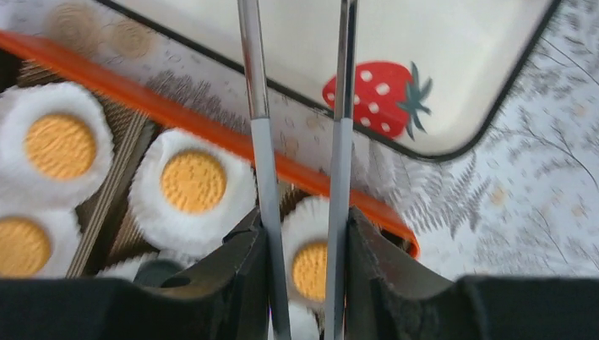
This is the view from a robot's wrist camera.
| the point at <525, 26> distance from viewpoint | 10.6 in. |
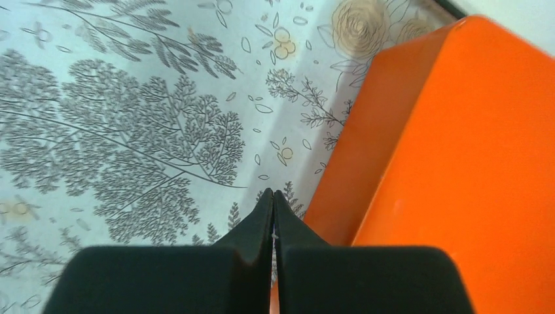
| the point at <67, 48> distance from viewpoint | 5.9 in. |
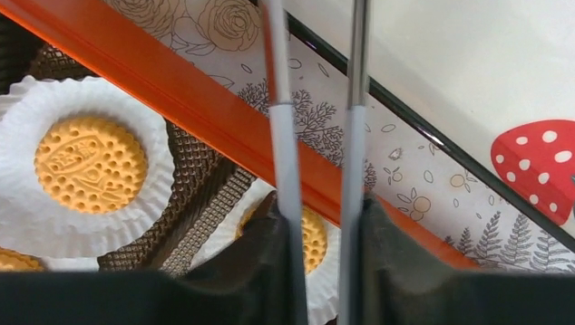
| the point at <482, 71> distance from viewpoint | 7.3 in. |
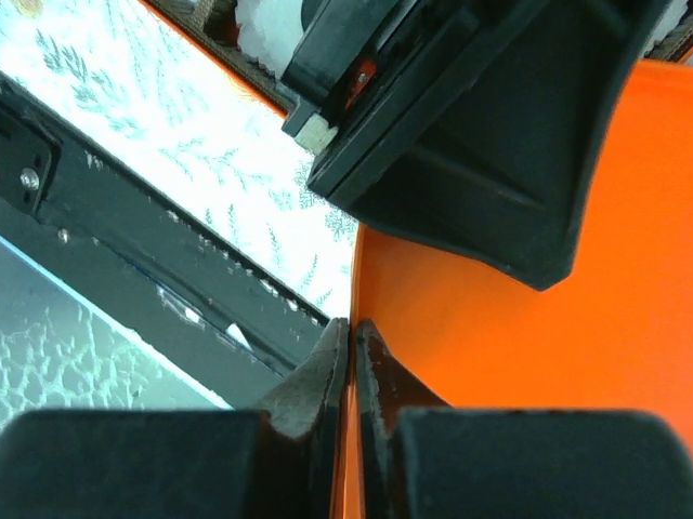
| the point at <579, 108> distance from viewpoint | 3.9 in. |
